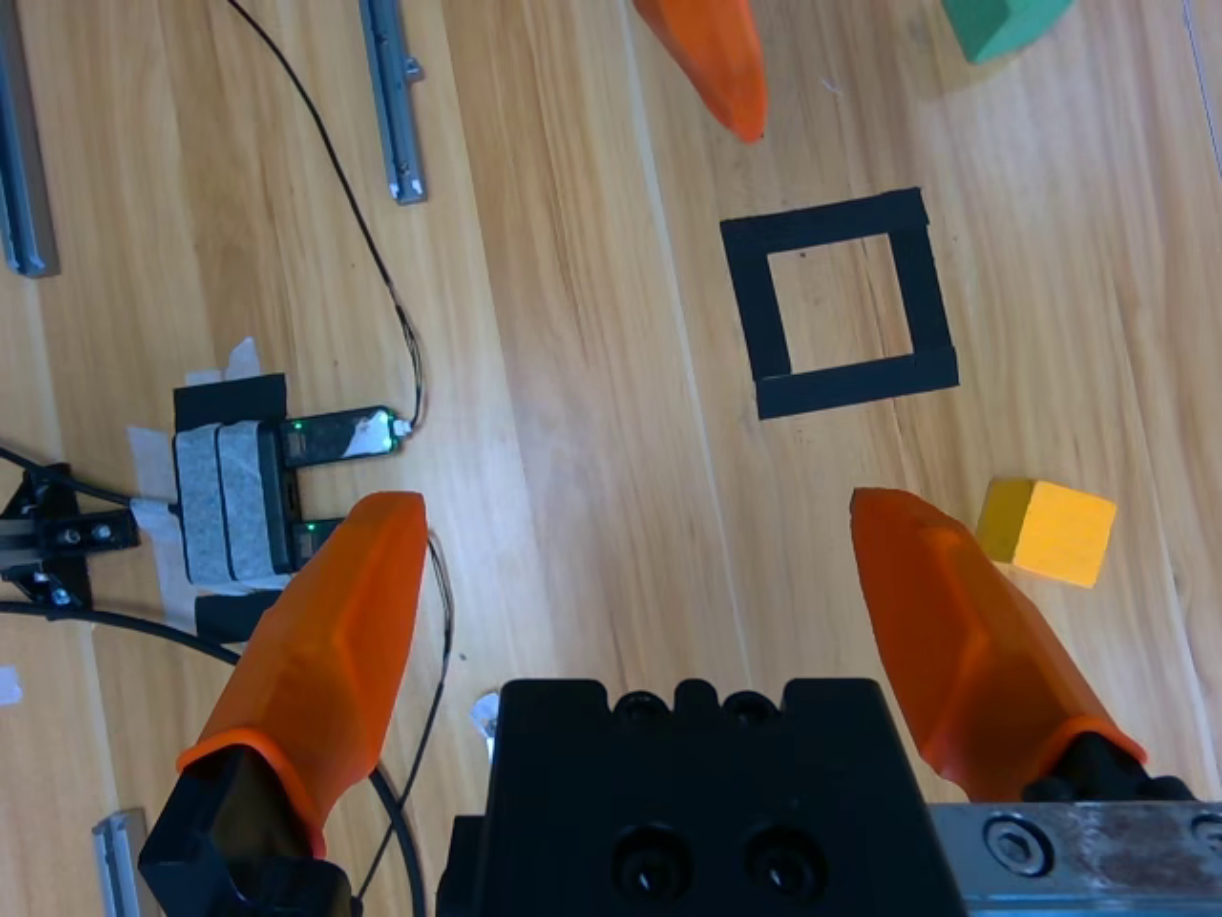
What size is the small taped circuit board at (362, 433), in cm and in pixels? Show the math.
True span ≈ 6.3 cm
Opposite edges: (284, 444), (411, 427)
Span in pixels = √((411 - 284)² + (444 - 427)²) = 128 px
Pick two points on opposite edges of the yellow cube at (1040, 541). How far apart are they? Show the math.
True span ≈ 4.2 cm
Opposite edges: (1032, 574), (1056, 484)
Span in pixels = √((1056 - 1032)² + (574 - 484)²) = 93 px
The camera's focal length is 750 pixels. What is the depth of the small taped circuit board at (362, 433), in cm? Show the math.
Depth = focal length · true span / span in pixels = 750 · 6.3 / 128 = 36.9 cm
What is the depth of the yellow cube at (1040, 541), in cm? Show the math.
Depth = focal length · true span / span in pixels = 750 · 4.2 / 93 = 33.9 cm
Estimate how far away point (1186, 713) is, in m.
0.367
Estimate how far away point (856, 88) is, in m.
0.377
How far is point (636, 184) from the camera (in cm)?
37.4
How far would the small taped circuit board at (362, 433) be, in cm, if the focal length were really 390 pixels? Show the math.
Depth = focal length · true span / span in pixels = 390 · 6.3 / 128 = 19.2 cm
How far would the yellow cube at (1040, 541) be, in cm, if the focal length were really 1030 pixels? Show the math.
Depth = focal length · true span / span in pixels = 1030 · 4.2 / 93 = 46.5 cm
